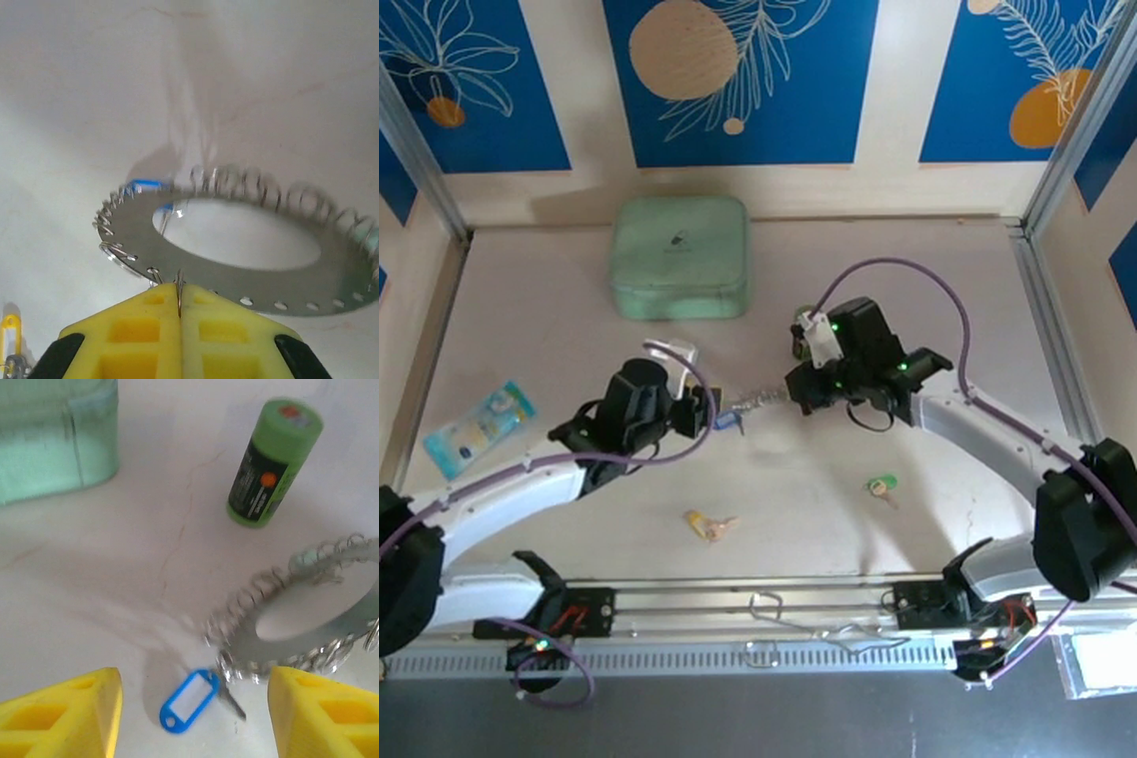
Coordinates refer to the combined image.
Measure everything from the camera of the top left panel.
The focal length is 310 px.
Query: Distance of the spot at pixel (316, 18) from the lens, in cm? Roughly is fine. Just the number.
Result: 25
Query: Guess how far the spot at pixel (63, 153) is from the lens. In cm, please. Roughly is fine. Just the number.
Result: 30
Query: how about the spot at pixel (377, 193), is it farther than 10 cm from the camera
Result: Yes.
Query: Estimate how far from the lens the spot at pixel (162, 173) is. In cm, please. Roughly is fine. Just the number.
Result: 26
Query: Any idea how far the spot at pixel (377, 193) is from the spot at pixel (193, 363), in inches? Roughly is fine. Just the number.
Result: 8
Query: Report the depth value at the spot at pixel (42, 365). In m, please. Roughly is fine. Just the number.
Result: 0.05
